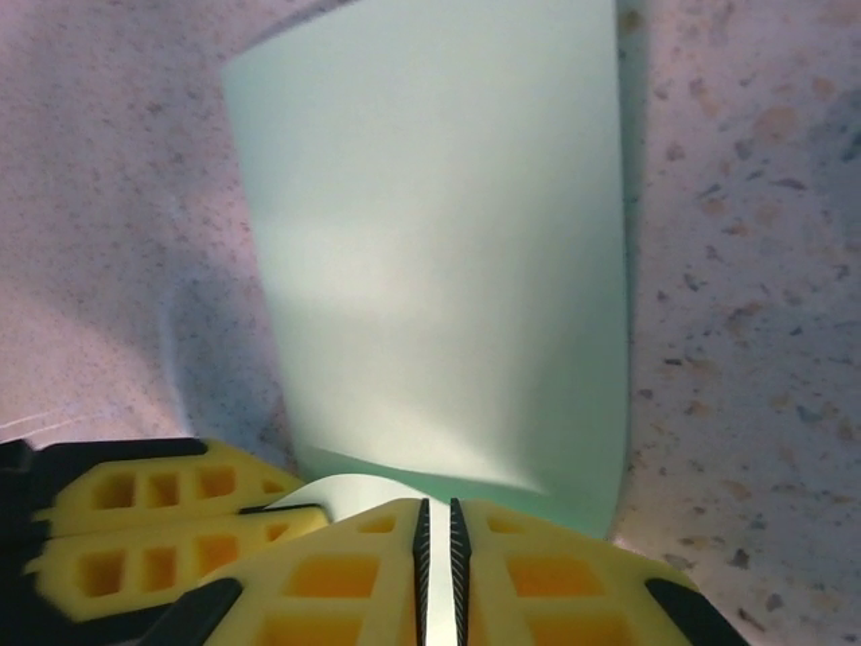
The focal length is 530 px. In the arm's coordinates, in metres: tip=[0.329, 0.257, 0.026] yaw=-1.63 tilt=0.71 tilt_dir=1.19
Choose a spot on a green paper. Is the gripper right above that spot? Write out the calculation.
Green paper: at (428, 144)
Going straight down, the gripper lands at: (498, 480)
Error right in the image: about -0.016 m
Error up in the image: about 0.065 m
Image right, in the arm's axes = (cos(yaw), sin(yaw)) = (cos(-1.63), sin(-1.63)) = (-0.059, -0.998)
Image up, in the arm's axes = (-sin(yaw), cos(yaw)) = (0.998, -0.059)
Move = error right * image right + error up * image up = -0.016 * (-0.059, -0.998) + 0.065 * (0.998, -0.059) = (0.066, 0.012) m
New position = tip + move = (0.329, 0.257) + (0.066, 0.012) = (0.395, 0.269) m
Distance to move = sqrt(0.066^2 + 0.012^2) = 0.067 m
Lined up (within 0.02 m)? 0.067 >= 0.02, so no
